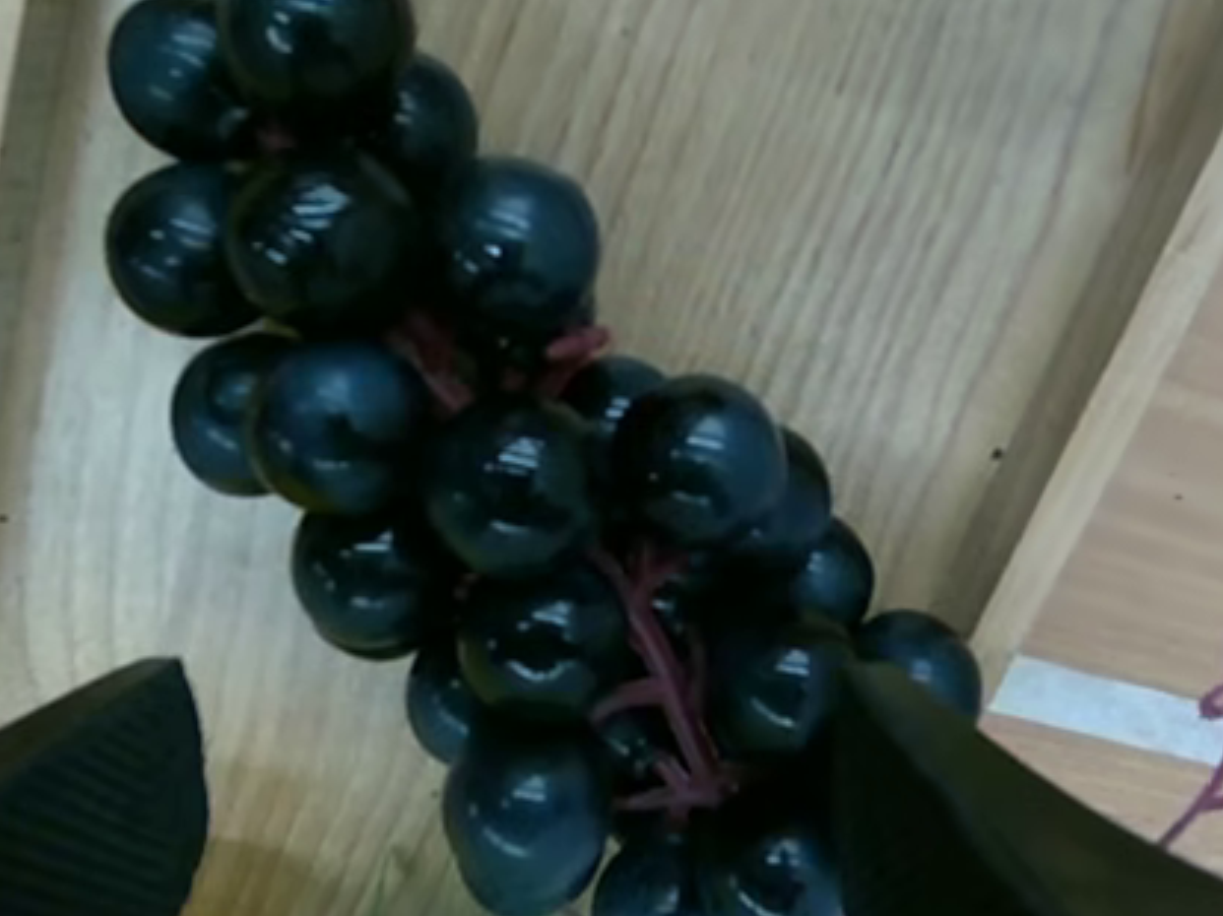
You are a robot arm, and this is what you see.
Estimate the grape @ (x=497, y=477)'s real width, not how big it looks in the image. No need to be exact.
Maybe 2 cm.
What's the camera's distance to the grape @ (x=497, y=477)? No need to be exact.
It's 12 cm away.
